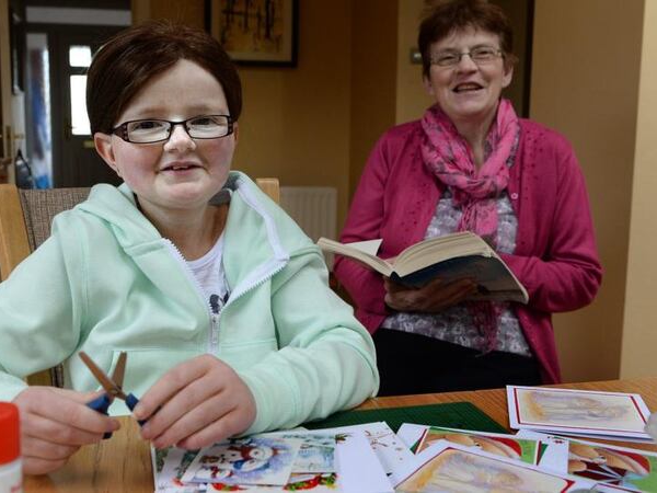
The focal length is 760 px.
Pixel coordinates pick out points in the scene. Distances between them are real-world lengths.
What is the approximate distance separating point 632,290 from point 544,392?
140cm

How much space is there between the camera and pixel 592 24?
7.92 ft

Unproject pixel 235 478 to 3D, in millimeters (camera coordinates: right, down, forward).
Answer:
(-89, 222, 722)

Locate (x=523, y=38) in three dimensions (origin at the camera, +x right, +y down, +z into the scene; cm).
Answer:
(95, -101, 375)

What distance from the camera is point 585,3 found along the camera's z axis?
2457 millimetres

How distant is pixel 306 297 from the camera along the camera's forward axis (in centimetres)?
105

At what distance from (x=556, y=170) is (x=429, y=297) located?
40 cm

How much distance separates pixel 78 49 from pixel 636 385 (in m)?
7.32

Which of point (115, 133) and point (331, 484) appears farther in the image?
point (115, 133)

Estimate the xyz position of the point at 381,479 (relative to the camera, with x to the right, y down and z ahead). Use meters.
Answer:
(0.05, 0.22, 0.73)

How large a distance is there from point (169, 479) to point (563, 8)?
231 cm

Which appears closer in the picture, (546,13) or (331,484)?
(331,484)

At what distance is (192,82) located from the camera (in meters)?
0.94

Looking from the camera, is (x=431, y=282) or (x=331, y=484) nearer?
(x=331, y=484)

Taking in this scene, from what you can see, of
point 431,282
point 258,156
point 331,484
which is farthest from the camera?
point 258,156

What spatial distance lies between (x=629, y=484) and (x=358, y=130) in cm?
384

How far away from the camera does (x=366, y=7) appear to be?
4301mm

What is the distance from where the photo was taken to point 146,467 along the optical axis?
2.50ft

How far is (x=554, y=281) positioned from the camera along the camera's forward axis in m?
1.57

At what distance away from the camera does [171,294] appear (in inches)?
36.8

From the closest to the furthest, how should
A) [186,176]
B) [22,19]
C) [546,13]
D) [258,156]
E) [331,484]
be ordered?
1. [331,484]
2. [186,176]
3. [546,13]
4. [258,156]
5. [22,19]

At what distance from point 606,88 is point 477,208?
38.7 inches

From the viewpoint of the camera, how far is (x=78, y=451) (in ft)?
2.57
